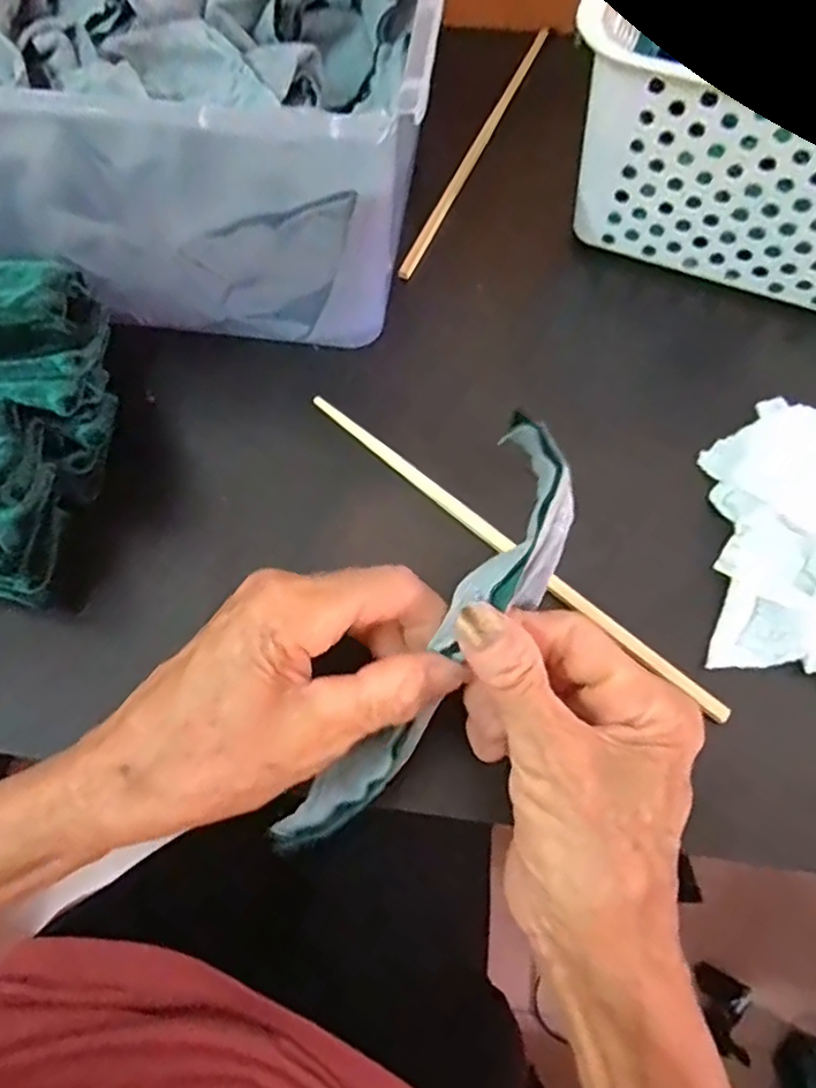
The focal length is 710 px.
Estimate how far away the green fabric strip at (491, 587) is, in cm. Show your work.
Endpoints: (545, 426), (293, 852)
Physical size ~ 16.9 cm
Size in pixels = sqrt((545 - 293)**2 + (852 - 426)**2) = 495 px
Depth = focal length * physical size / size in pixels = 710 * 16.9 / 495 = 24.2 cm
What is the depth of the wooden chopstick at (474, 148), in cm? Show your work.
Endpoints: (544, 28), (400, 280)
Physical size ~ 17.5 cm
Size in pixels = sqrt((544 - 400)**2 + (280 - 28)**2) = 290 px
Depth = focal length * physical size / size in pixels = 710 * 17.5 / 290 = 42.8 cm
